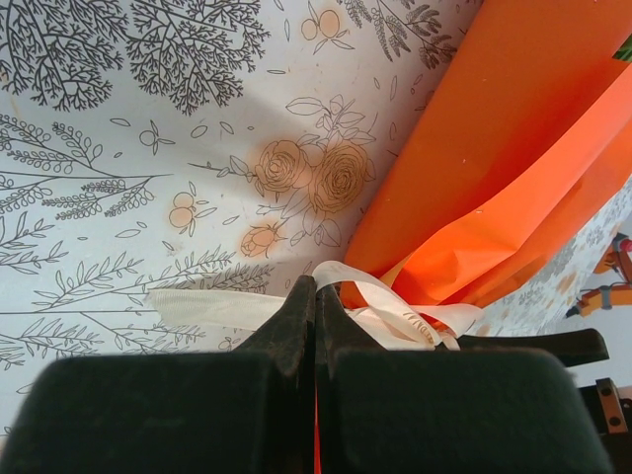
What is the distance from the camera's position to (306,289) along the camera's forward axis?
12.9 centimetres

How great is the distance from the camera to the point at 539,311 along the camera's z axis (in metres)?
0.613

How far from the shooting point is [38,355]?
156 millimetres

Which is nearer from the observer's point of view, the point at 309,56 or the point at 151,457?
the point at 151,457

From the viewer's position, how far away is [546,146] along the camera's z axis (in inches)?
7.09

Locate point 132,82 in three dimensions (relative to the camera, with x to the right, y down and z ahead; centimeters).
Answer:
(-6.3, -5.4, 13.4)

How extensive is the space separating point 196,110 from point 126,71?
28 mm

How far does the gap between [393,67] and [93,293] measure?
0.594 feet

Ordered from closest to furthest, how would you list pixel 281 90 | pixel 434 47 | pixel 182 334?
pixel 281 90 < pixel 182 334 < pixel 434 47

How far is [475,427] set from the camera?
0.029m

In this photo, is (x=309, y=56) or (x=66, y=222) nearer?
(x=66, y=222)

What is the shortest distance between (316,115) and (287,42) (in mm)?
36

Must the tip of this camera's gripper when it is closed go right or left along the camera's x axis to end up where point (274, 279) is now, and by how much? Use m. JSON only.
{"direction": "left", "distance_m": 0.023}

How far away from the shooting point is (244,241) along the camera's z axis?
0.639 ft

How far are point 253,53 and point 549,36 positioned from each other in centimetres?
13.4

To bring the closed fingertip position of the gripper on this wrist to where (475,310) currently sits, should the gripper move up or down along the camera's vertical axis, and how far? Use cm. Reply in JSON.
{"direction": "down", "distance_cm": 2.5}

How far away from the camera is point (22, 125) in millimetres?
121

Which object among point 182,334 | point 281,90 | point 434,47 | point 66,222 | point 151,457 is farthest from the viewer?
point 434,47

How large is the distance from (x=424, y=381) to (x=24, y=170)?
0.476 ft

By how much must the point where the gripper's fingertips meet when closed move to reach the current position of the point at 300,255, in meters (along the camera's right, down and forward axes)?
(-0.008, -0.009, 0.075)

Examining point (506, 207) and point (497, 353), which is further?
point (506, 207)

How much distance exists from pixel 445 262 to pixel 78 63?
0.172m

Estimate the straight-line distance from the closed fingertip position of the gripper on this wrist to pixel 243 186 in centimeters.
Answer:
6.2

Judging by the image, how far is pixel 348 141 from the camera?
0.208 metres

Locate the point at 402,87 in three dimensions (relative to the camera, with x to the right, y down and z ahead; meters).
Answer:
(0.050, -0.084, 0.215)

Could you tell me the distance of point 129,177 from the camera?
0.148 meters

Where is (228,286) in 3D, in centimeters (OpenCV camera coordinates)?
(-4.3, 2.6, 20.1)
